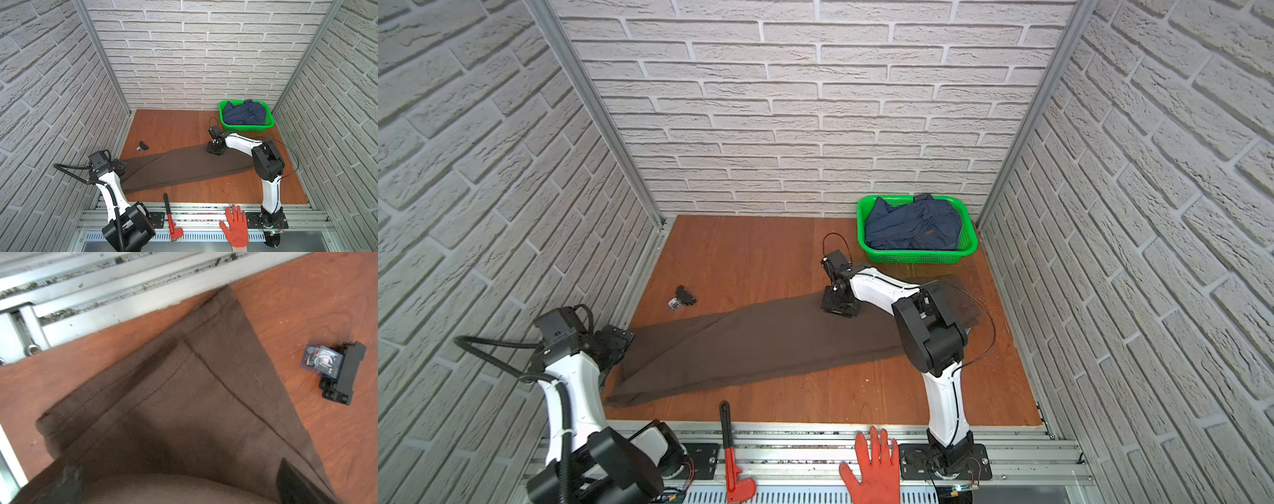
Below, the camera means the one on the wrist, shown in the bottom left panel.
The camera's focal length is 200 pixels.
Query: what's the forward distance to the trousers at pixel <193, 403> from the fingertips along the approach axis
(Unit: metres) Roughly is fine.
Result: 0.10 m more.
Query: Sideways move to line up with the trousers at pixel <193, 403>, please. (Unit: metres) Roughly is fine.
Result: 0.01 m right, roughly.
